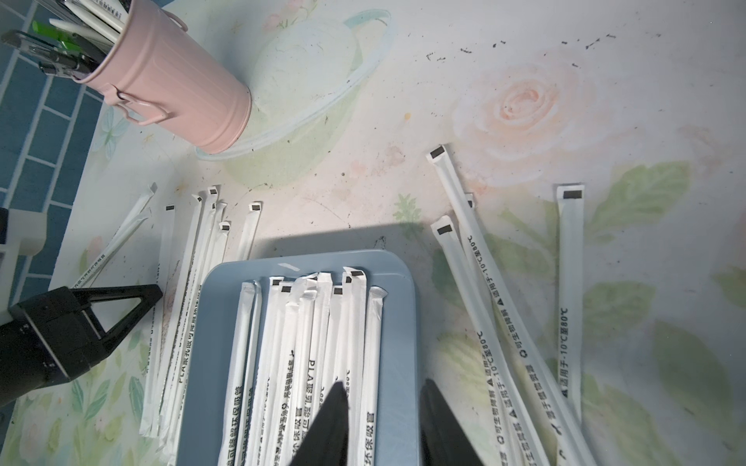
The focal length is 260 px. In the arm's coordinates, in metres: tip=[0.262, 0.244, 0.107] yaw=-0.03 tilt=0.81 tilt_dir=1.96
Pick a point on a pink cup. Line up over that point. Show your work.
Pink cup: pixel (159, 76)
Where the gripper would land: (433, 354)
Error right in the picture: about -0.218 m
Error up in the picture: about 0.219 m
Picture right, in the arm's axes = (cos(yaw), sin(yaw)) = (cos(-0.03), sin(-0.03)) = (1.000, -0.030)
Picture up, in the arm's axes = (-sin(yaw), cos(yaw)) = (0.030, 1.000)
Move = error right * picture right + error up * picture up = -0.218 * (1.000, -0.030) + 0.219 * (0.030, 1.000) = (-0.211, 0.226) m
Target = tip + move = (0.262, 0.244) + (-0.211, 0.226) = (0.051, 0.470) m
Distance to move = sqrt((-0.211)^2 + 0.226^2) = 0.309 m
Lined up already (within 0.02 m)? 0.309 >= 0.02, so no
